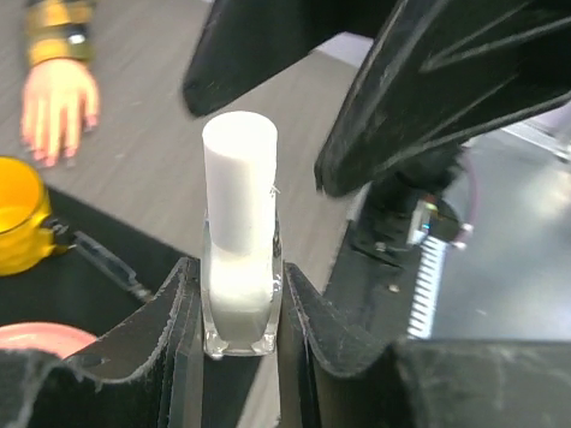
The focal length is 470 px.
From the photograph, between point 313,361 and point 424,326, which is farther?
point 424,326

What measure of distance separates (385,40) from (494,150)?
28.29 inches

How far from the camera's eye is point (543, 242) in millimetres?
673

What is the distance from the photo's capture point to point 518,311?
1.948 ft

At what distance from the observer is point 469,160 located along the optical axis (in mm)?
727

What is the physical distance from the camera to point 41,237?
16.68 inches

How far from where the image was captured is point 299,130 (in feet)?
2.204

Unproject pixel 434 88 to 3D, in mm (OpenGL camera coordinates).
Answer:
(37, 31, -119)

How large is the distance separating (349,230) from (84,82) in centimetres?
38.1

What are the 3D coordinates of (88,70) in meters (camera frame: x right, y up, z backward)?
(-0.271, 0.198, -0.627)

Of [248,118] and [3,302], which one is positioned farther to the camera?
[3,302]

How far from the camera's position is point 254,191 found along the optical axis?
99mm

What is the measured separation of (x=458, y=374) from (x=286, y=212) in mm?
551

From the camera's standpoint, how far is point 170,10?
74.7cm

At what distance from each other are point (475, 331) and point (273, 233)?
1.691ft

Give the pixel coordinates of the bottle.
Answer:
(241, 317)

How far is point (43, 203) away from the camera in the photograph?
411 mm

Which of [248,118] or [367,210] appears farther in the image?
[367,210]
